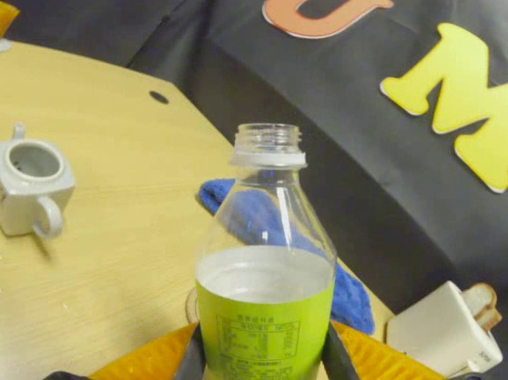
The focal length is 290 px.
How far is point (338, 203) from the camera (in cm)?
58.7
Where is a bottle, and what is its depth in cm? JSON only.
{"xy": [264, 272], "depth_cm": 9.7}
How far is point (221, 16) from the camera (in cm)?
74.4
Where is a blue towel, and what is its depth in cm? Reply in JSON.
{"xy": [256, 213], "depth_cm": 10.4}
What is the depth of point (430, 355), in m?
0.29
